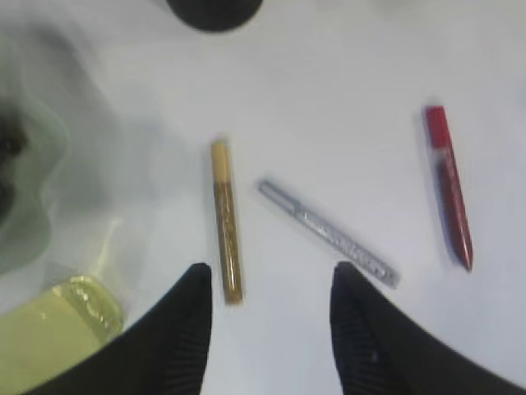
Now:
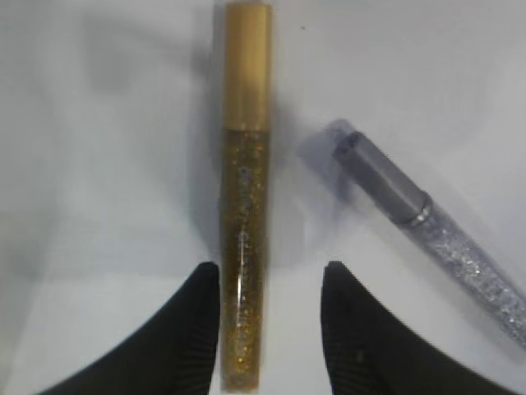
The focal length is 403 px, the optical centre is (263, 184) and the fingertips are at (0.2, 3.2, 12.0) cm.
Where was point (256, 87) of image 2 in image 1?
[223, 172]
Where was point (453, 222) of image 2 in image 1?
[309, 210]
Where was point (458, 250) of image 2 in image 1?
[314, 221]
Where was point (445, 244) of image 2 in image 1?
[306, 218]
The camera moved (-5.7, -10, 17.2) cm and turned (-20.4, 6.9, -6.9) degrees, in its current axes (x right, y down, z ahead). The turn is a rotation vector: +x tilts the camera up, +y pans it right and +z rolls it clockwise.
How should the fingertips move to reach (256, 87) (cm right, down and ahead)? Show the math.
Match in image 1: (223, 172)
Lens distortion: small
Without the rotation = (223, 172) rotated by (20.4, -6.9, 6.9) degrees = (179, 10)
Shift in x = 179 - 256 = -77 px
Pixels from centre = 179 - 263 = -84 px
Depth = (focal length × move right - pixels from centre × move ahead) / shift = (403 × (-5.7) - (-84) × 17.2) / (-77) = (-2297.1 - (-1444.8)) / (-77) = -852.3 / (-77) = 11.1 cm
Right of the camera = (x - centre x) × depth / focal length = (256 - 263) × 11.1 / 403 = -0.2 cm
Down from the camera = (y - centre y) × depth / focal length = (87 - 184) × 11.1 / 403 = -2.7 cm
Offset = (right, down, depth) - fingertips = (-0.2, -2.7, 11.1) - (0.2, 3.2, 12.0) = (-0.4, -5.9, -0.9) cm
Between the fingers? no
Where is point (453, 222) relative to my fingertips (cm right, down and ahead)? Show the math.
Match in image 1: (309, 210)
Lens distortion: small
Without the rotation = (309, 210) rotated by (20.4, -6.9, 6.9) degrees = (266, 66)
Shift in x = 266 - 453 = -187 px
Pixels from centre = 266 - 263 = 3 px
Depth = (focal length × move right - pixels from centre × move ahead) / shift = (403 × (-5.7) - 3 × 17.2) / (-187) = (-2297.1 - 51.6) / (-187) = -2348.7 / (-187) = 12.6 cm
Right of the camera = (x - centre x) × depth / focal length = (453 - 263) × 12.6 / 403 = 5.9 cm
Down from the camera = (y - centre y) × depth / focal length = (222 - 184) × 12.6 / 403 = 1.2 cm
Offset = (right, down, depth) - fingertips = (5.9, 1.2, 12.6) - (0.2, 3.2, 12.0) = (5.7, -2.0, 0.6) cm
Between the fingers? no
